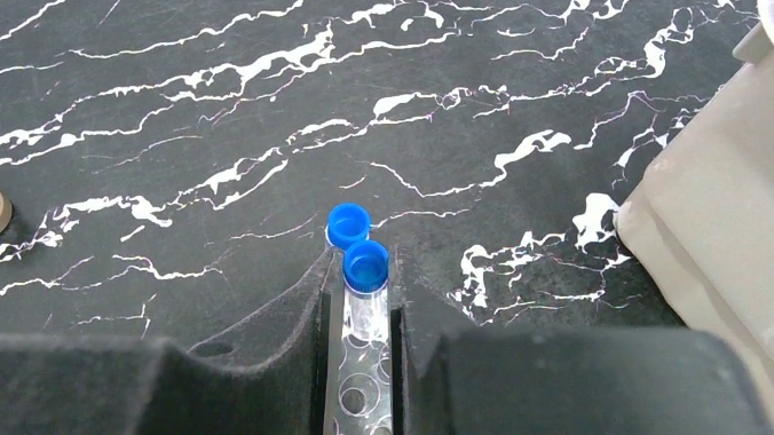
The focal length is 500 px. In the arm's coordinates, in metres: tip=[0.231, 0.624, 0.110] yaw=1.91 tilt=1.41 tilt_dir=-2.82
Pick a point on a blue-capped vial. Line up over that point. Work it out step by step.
Blue-capped vial: pixel (348, 221)
Going straight down, the gripper lands at: (365, 257)
Gap right in the picture ≈ -0.006 m
Gap up in the picture ≈ 0.008 m
Picture right, in the arm's axes = (cos(yaw), sin(yaw)) = (cos(1.91), sin(1.91)) = (-0.333, 0.943)
Picture up, in the arm's axes = (-sin(yaw), cos(yaw)) = (-0.943, -0.333)
Move = gap right × picture right + gap up × picture up = -0.006 × (-0.333, 0.943) + 0.008 × (-0.943, -0.333) = (-0.006, -0.008) m
Target = tip + move = (0.231, 0.624) + (-0.006, -0.008) = (0.225, 0.616) m
Distance to move = √((-0.006)² + (-0.008)²) = 0.010 m
Already lined up (within 0.02 m)? 0.010 < 0.02, so yes
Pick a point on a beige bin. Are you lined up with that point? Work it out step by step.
Beige bin: pixel (745, 219)
Going straight down, the gripper lands at: (365, 257)
Gap right in the picture ≈ 0.140 m
Gap up in the picture ≈ 0.023 m
Picture right, in the arm's axes = (cos(yaw), sin(yaw)) = (cos(1.91), sin(1.91)) = (-0.333, 0.943)
Picture up, in the arm's axes = (-sin(yaw), cos(yaw)) = (-0.943, -0.333)
Move = gap right × picture right + gap up × picture up = 0.140 × (-0.333, 0.943) + 0.023 × (-0.943, -0.333) = (-0.068, 0.124) m
Target = tip + move = (0.231, 0.624) + (-0.068, 0.124) = (0.163, 0.748) m
Distance to move = √((-0.068)² + 0.124²) = 0.141 m
Lined up (within 0.02 m)? 0.141 ≥ 0.02, so no
